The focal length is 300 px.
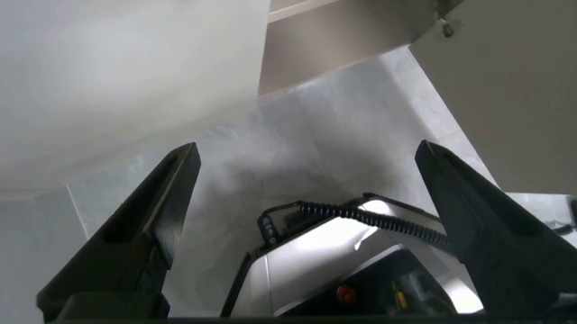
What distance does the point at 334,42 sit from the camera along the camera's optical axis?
1.916 feet

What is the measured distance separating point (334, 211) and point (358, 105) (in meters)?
0.35

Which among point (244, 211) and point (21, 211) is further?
point (244, 211)

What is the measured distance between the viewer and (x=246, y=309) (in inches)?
17.22

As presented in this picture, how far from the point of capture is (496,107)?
0.54 metres

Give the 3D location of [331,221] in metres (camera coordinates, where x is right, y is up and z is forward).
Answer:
(0.067, -0.087, 0.454)

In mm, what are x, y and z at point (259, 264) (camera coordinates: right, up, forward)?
(-43, -148, 441)

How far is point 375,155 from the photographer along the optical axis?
721mm

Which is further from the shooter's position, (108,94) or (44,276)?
(44,276)

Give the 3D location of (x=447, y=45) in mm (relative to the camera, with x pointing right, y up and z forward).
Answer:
(306, 232, 555)

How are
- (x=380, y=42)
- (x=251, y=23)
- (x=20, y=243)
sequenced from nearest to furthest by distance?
(x=251, y=23), (x=20, y=243), (x=380, y=42)

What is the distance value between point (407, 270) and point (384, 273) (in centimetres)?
4.0

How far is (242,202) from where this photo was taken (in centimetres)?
66.9

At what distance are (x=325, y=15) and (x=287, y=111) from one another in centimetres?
21.5

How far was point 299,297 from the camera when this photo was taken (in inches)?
17.63

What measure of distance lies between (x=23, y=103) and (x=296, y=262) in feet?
1.21

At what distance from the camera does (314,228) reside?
45.2cm

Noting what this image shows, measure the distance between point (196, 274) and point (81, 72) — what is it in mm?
544

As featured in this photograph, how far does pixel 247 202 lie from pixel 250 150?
118 mm

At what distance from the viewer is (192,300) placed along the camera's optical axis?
2.144 ft

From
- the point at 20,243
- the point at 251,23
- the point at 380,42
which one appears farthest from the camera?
the point at 380,42

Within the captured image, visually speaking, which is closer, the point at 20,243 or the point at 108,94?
the point at 108,94

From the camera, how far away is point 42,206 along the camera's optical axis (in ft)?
1.75
